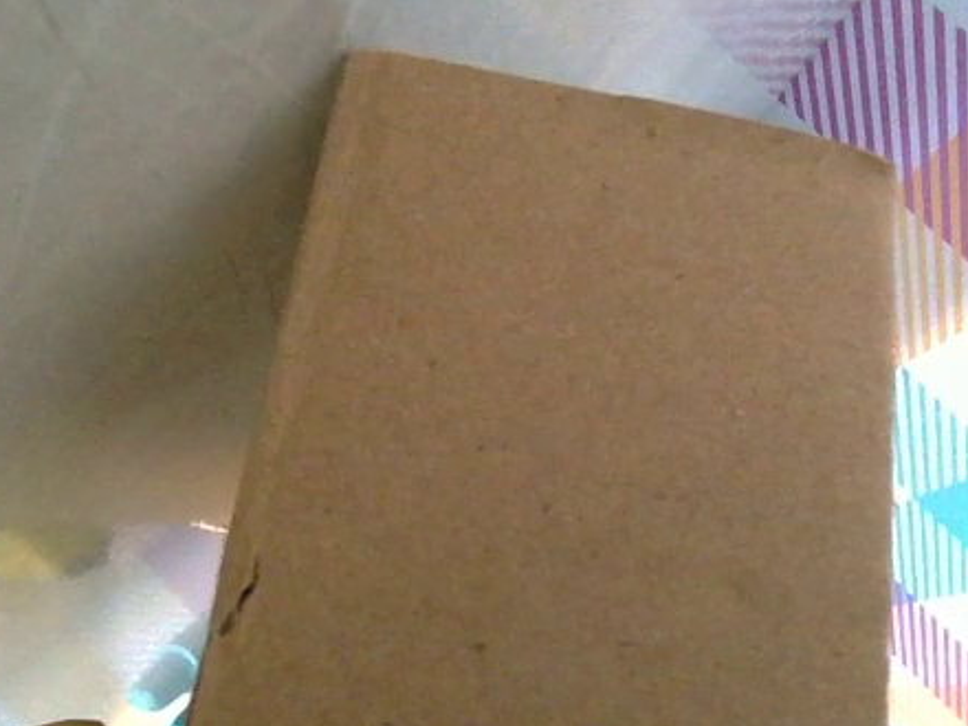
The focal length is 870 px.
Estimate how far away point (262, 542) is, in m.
0.063
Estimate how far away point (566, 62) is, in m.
0.126
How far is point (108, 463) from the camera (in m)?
0.106
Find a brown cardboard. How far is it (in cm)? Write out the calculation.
Location: (544, 683)
Opposite edges: (238, 507), (887, 520)
Span in pixels = √((887 − 238)² + (520 − 507)²) = 649 px
Real span ≈ 5.0 cm
Distance from the camera = focal length × real span / span in pixels = 870 × 5.0 / 649 = 6.7 cm
